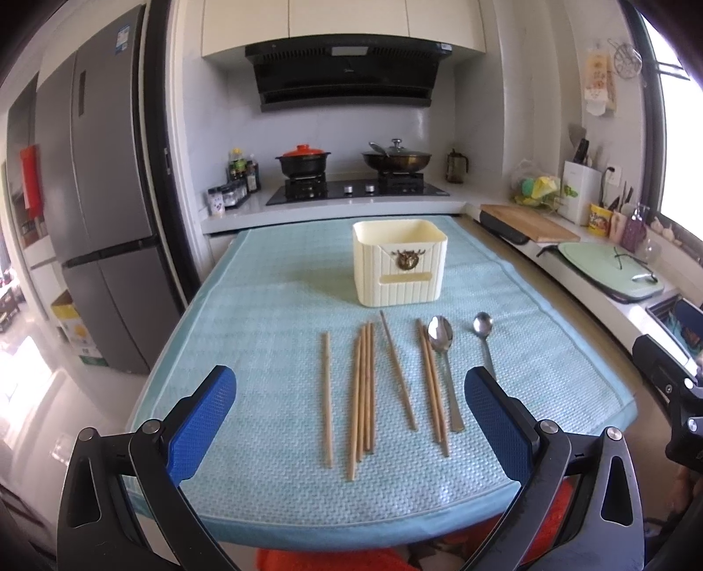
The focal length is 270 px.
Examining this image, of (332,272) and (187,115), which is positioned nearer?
(332,272)

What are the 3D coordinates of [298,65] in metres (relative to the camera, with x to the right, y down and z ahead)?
(-0.230, -1.031, 0.904)

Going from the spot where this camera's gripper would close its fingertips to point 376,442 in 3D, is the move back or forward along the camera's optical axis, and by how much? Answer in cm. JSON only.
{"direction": "forward", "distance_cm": 14.3}

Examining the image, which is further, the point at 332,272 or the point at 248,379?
the point at 332,272

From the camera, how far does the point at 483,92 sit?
918 millimetres

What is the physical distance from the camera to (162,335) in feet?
3.50

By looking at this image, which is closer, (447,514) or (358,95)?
(447,514)

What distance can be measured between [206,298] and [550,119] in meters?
1.40

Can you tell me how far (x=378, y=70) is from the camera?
0.97 meters

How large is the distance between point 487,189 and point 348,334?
3.616 ft

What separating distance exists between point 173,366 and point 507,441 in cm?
46.8

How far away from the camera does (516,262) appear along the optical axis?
64.4 cm

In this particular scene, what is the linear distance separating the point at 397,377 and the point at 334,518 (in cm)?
20.5

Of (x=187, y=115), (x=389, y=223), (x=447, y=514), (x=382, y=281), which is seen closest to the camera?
(x=447, y=514)

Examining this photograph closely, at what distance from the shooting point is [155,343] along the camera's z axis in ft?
3.57

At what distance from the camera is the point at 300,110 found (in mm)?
1186

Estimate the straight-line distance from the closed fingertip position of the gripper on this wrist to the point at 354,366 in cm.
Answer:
25.8

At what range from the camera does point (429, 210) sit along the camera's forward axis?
95.4 centimetres

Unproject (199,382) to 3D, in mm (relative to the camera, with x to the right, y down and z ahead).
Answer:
(-228, 139, 350)

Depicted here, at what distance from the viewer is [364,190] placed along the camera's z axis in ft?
3.61

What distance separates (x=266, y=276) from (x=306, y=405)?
372 millimetres

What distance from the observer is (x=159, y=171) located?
699mm

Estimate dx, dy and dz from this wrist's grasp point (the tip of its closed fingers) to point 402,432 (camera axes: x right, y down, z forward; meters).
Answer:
(0.062, 0.130, 0.150)

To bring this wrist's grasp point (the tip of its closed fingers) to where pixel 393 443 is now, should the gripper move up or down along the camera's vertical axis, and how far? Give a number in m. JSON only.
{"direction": "down", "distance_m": 0.137}

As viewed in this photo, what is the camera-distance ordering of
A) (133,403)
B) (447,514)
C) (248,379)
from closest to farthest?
(447,514) < (248,379) < (133,403)

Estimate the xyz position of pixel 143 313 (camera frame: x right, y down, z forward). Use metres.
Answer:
(-0.959, 0.104, 0.995)

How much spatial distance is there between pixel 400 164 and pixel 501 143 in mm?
480
